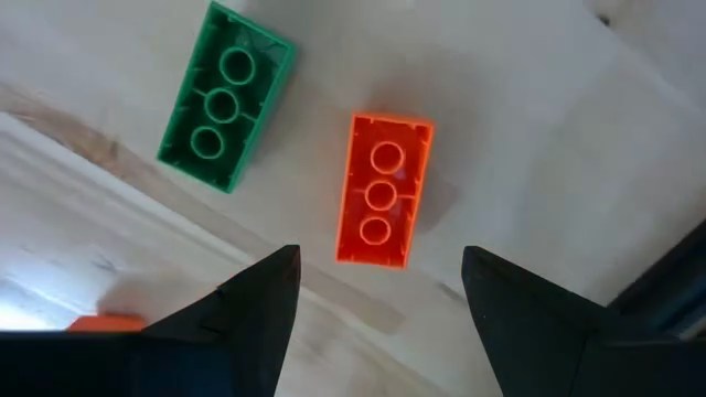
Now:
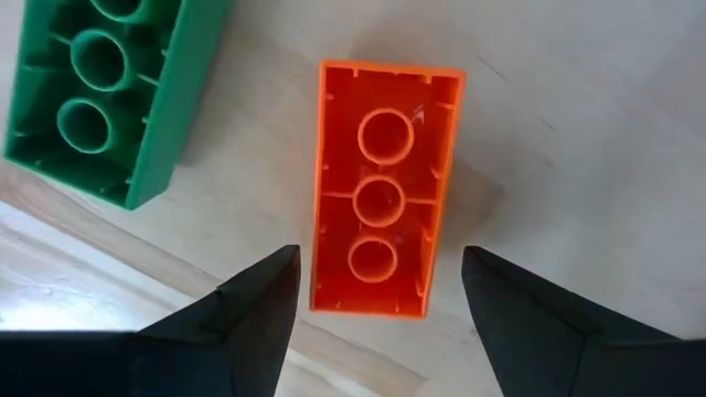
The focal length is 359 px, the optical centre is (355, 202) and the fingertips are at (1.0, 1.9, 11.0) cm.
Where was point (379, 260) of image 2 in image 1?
[379, 231]
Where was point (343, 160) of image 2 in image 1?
[361, 170]
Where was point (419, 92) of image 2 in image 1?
[407, 133]
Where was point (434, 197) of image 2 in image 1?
[414, 194]
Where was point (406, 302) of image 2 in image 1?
[394, 258]
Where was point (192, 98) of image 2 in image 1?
[266, 124]
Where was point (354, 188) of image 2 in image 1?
[366, 186]
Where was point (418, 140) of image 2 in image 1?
[406, 161]
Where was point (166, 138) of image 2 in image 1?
[252, 150]
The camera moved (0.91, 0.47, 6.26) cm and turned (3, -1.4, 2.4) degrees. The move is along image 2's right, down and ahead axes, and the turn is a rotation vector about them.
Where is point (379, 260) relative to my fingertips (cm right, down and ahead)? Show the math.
In image 1: (379, 231)
Lens distortion: small
Corrected for the turn = (379, 231) rotated by (-3, 1.4, -2.4) degrees = (390, 249)
Disparity in x = 390 - 379 = 11 px
Pixels from centre = 390 - 355 = 35 px
Depth = (focal length · move right - pixels from centre · move ahead) / disparity = (359 · 0.91 - 35 · 6.26) / 11 = (326.69 - 219.1) / 11 = 107.59 / 11 = 9.8 cm
Right of the camera = (x - centre x) · depth / focal length = (379 - 355) · 9.8 / 359 = 0.7 cm
Down from the camera = (y - centre y) · depth / focal length = (260 - 202) · 9.8 / 359 = 1.6 cm
Offset = (right, down, depth) - fingertips = (0.7, 1.6, 9.8) - (1.0, 1.9, 11.0) = (-0.3, -0.3, -1.2) cm
Would the fingertips close on that exact spot? yes
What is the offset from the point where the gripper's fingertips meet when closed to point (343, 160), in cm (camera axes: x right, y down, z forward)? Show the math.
In image 1: (361, 170)
Lens distortion: small
Corrected for the turn = (361, 170) rotated by (-3, 1.4, -2.4) degrees = (369, 188)
Disparity in y = 188 - 160 = 28 px
Pixels from centre = 188 - 202 = -14 px
Depth = (focal length · move down - pixels from centre · move ahead) / disparity = (359 · 0.47 - (-14) · 6.26) / 28 = (168.73 - (-87.64)) / 28 = 256.37 / 28 = 9.2 cm
Right of the camera = (x - centre x) · depth / focal length = (343 - 355) · 9.2 / 359 = -0.3 cm
Down from the camera = (y - centre y) · depth / focal length = (160 - 202) · 9.2 / 359 = -1.1 cm
Offset = (right, down, depth) - fingertips = (-0.3, -1.1, 9.2) - (1.0, 1.9, 11.0) = (-1.3, -3.0, -1.8) cm
Would the fingertips close on that exact spot? no
